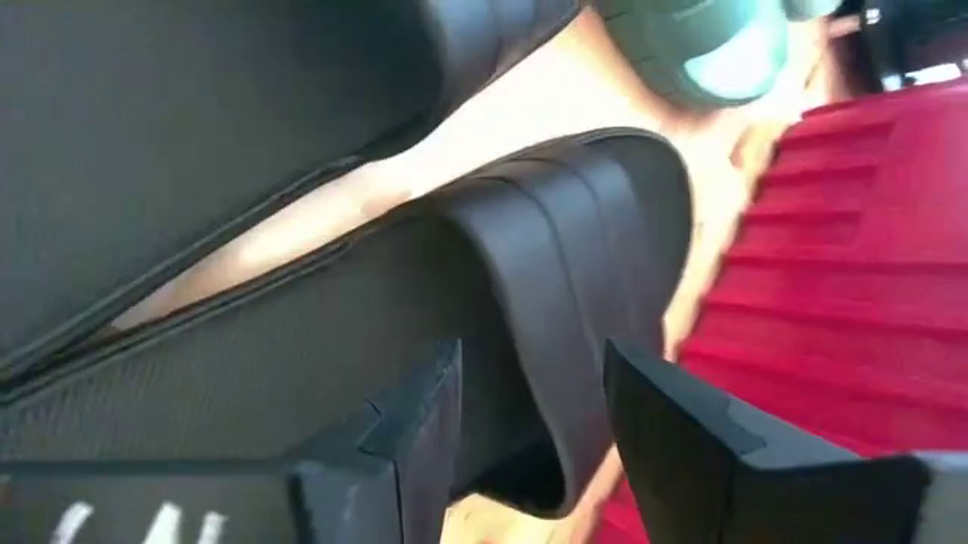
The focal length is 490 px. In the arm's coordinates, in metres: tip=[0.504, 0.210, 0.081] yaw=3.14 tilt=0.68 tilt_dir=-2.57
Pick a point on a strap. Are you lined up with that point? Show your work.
Strap: at (575, 287)
Going straight down, the gripper lands at: (422, 328)
Error right in the picture ≈ 0.024 m
Error up in the picture ≈ 0.014 m
Picture right, in the arm's axes = (cos(yaw), sin(yaw)) = (cos(3.14), sin(3.14)) = (-1.000, 0.002)
Picture up, in the arm's axes = (-sin(yaw), cos(yaw)) = (-0.002, -1.000)
Move = error right * picture right + error up * picture up = 0.024 * (-1.000, 0.002) + 0.014 * (-0.002, -1.000) = (-0.024, -0.014) m
Goal = tip + move = (0.504, 0.210) + (-0.024, -0.014) = (0.480, 0.196) m
Length of the move = sqrt((-0.024)^2 + (-0.014)^2) = 0.028 m
Lined up (within 0.02 m)? 0.028 >= 0.02, so no
